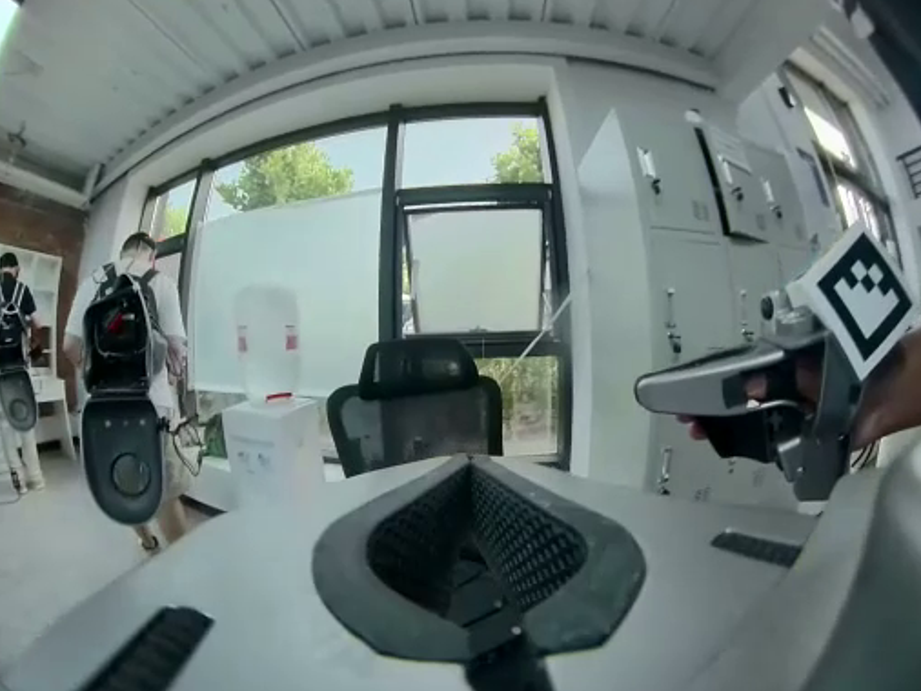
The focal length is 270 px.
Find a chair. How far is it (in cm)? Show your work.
Pixel: (415, 402)
Endpoints: (329, 413), (500, 389)
Apparent span = √((500 - 329)² + (413 - 389)²) = 173 px
Actual span ≈ 50.9 cm
Depth = focal length · actual span / apparent span = 270 · 50.9 / 173 = 79.4 cm
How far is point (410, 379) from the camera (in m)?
0.767
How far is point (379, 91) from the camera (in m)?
1.310
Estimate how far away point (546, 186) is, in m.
1.353
